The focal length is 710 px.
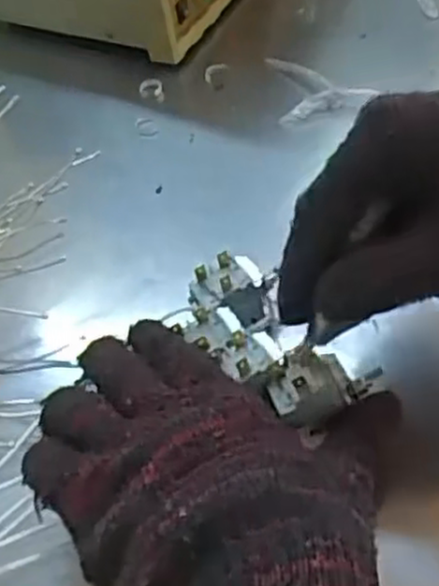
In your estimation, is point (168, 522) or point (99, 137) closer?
point (168, 522)

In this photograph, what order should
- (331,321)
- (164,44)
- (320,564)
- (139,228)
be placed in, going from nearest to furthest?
(320,564) < (331,321) < (139,228) < (164,44)

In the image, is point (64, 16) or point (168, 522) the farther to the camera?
point (64, 16)

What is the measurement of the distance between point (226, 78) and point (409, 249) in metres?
0.33

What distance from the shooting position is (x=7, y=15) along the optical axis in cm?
61.6

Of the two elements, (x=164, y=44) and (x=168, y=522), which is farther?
(x=164, y=44)

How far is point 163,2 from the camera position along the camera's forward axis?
0.53m

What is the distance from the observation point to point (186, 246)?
495 mm

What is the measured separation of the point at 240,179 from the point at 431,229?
0.794ft

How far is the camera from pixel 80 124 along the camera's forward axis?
0.54 m

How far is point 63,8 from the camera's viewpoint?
0.58 meters

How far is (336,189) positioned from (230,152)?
0.23m

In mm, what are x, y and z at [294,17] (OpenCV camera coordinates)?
(71, -262, 644)

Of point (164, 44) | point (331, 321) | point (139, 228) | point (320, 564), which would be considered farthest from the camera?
point (164, 44)

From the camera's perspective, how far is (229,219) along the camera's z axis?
49.8cm

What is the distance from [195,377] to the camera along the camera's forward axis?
319mm

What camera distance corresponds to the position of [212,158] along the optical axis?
0.51 metres

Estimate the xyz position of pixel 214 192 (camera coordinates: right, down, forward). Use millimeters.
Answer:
(-3, -71, 498)

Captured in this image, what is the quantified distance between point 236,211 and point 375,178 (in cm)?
22.1

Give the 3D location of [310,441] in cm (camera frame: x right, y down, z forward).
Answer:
(4.3, 6.8, 35.0)

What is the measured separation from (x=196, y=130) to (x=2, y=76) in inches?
7.51

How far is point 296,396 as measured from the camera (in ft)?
1.10
